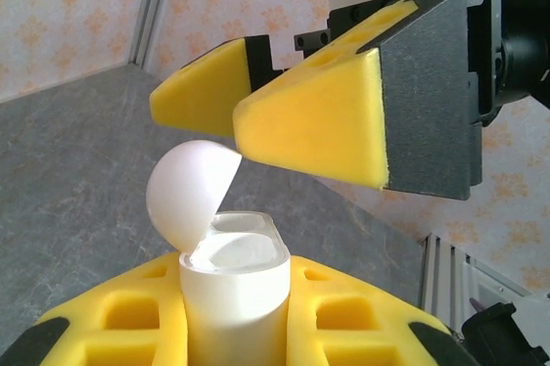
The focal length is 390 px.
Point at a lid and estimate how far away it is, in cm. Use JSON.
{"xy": [190, 180], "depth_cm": 7.2}
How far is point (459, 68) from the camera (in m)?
0.099
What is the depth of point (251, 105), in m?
0.098
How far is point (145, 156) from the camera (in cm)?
63.1
